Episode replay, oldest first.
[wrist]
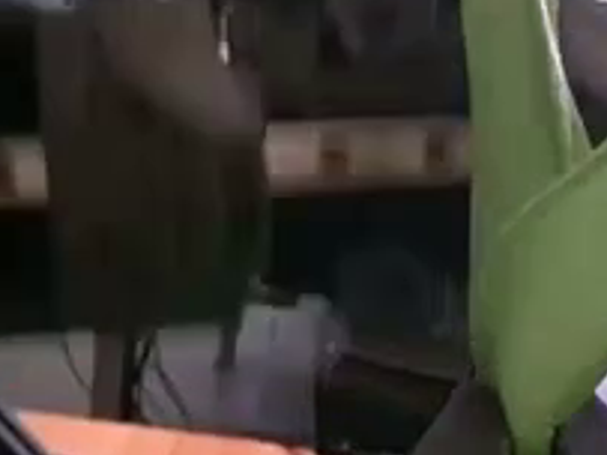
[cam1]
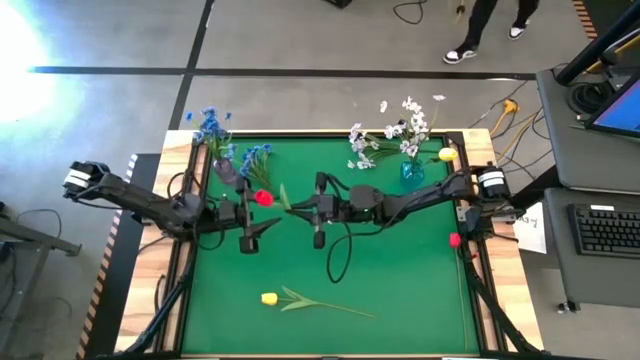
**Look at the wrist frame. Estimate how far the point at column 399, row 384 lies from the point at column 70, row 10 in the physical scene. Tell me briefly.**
293 mm or so.

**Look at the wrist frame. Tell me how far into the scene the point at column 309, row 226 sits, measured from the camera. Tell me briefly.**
Looks like 195 mm.

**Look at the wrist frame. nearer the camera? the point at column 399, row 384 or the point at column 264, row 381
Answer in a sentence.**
The nearer one is the point at column 399, row 384.

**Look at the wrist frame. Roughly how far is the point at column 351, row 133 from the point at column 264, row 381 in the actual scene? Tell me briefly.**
Somewhere around 2483 mm.

